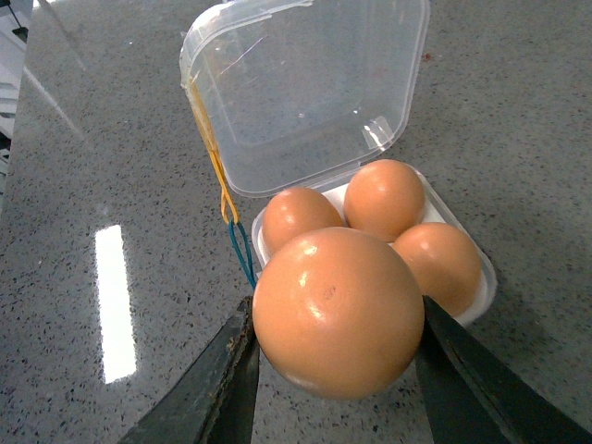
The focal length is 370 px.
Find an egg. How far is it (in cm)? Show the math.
Pixel: (338, 304)
Edges: (260, 279), (417, 346)
Size in pixels = √((417 − 260)² + (346 − 279)²) = 171 px
Physical size ≈ 3.9 cm
Distance from the camera = focal length × physical size / size in pixels = 370 × 3.9 / 171 = 8.4 cm
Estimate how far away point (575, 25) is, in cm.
33.0
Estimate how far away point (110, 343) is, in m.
0.213
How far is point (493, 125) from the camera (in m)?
0.270
